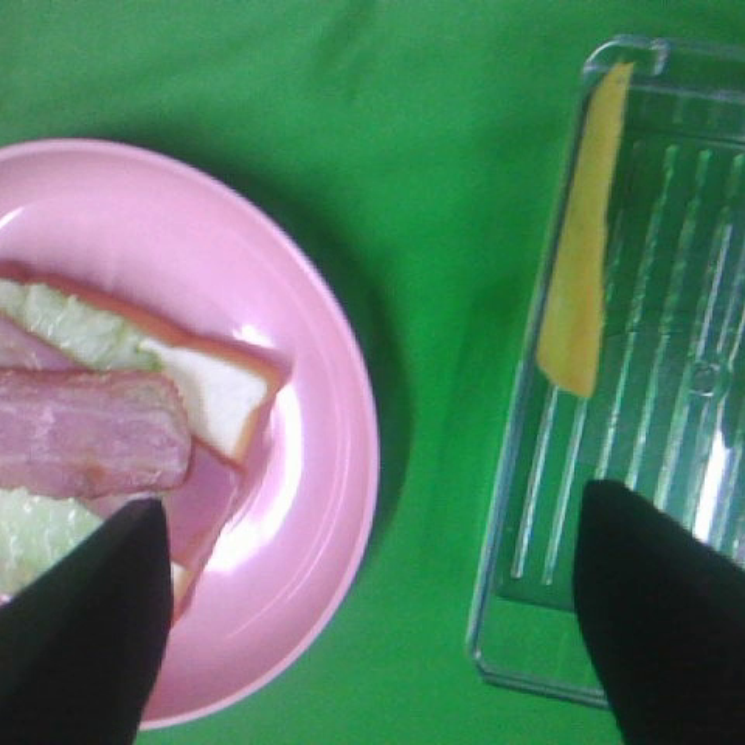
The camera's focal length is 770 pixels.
Am I closer to the plate near (x=109, y=216) or to the bacon strip near (x=86, y=435)?
=> bacon strip
